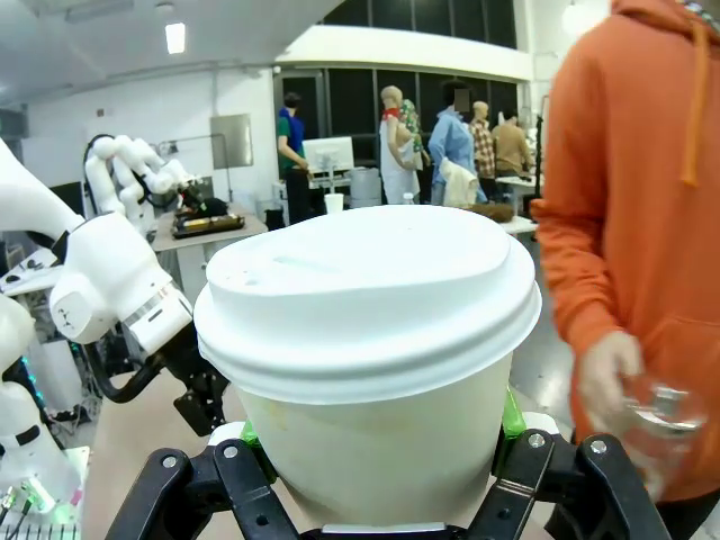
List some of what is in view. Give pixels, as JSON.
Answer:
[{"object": "white lid", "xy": [366, 287]}]

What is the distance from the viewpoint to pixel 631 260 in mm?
380

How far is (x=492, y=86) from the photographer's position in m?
6.71

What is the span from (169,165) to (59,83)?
13.898 feet

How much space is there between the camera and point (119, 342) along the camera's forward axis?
208.1 centimetres

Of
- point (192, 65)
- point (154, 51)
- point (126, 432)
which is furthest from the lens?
point (192, 65)

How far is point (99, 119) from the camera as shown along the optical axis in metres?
5.06

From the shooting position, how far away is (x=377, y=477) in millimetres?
85

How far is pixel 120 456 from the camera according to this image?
0.57m

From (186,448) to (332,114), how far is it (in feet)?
20.75

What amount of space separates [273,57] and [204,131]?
155.9 centimetres

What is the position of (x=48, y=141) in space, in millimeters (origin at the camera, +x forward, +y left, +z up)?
(4649, 4673, 2093)

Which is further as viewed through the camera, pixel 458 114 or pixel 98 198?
pixel 458 114

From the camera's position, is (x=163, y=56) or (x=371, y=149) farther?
(x=371, y=149)

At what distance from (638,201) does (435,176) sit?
266.9 centimetres

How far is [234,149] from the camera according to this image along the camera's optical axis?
19.667 ft

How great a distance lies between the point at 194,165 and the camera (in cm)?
582.6

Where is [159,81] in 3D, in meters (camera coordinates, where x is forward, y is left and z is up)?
(5.258, 3.072, 3.046)
